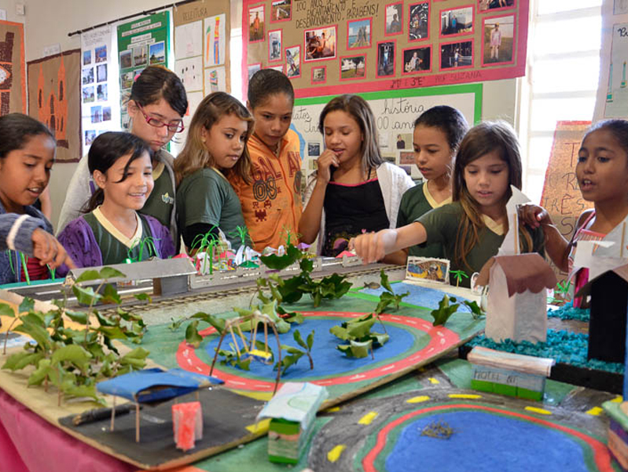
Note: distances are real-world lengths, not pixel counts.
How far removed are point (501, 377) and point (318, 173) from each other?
6.11 feet

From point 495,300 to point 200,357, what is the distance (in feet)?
2.12

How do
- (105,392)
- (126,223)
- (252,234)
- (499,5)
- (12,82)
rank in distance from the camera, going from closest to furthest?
(105,392) < (126,223) < (252,234) < (499,5) < (12,82)

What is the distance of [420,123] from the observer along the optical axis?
2596 mm

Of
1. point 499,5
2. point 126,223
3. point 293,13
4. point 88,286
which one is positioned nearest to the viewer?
point 88,286

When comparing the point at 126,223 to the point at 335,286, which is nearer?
the point at 335,286

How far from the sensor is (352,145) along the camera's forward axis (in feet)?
8.98

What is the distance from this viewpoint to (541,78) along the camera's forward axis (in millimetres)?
3262

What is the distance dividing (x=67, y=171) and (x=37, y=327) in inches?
240

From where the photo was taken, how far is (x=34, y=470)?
93cm

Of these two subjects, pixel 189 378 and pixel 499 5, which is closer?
pixel 189 378

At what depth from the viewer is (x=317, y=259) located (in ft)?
6.88

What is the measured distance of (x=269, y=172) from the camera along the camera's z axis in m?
2.74

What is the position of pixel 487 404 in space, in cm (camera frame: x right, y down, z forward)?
(30, 29, 98)

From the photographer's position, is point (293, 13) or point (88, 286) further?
point (293, 13)

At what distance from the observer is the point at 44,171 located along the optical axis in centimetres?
223

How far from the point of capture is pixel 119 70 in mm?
5875

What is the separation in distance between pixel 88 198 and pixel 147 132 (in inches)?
15.9

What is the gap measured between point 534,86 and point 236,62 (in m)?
2.59

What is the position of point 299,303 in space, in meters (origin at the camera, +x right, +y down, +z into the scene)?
(-0.05, 0.20, 1.71)

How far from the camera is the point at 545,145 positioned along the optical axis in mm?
3268

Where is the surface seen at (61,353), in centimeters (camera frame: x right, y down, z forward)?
(-42, 20, 94)

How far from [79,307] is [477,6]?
287 centimetres
